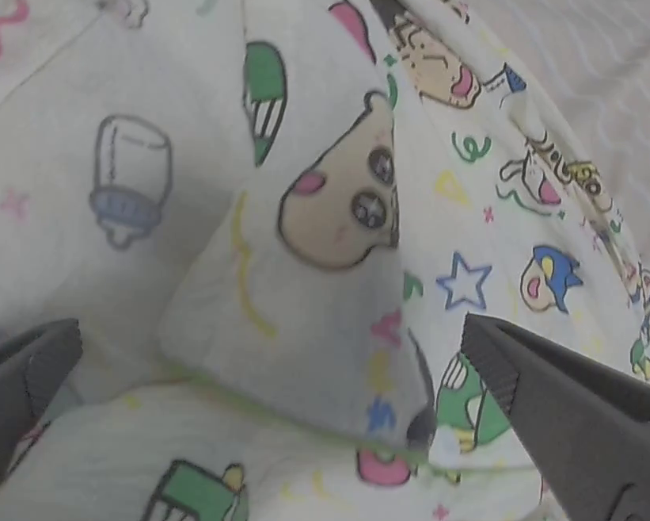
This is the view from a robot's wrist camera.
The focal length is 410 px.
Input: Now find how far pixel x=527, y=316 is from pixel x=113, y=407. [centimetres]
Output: Close to 18.1 cm.
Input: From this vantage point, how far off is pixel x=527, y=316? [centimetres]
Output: Maybe 19.9 cm.
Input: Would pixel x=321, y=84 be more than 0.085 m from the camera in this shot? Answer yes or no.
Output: Yes
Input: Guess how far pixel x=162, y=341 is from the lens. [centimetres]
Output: 10.3 cm or so.
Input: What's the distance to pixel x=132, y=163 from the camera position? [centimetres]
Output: Its depth is about 9.6 cm.
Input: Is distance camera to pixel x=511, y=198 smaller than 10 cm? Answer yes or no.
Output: No
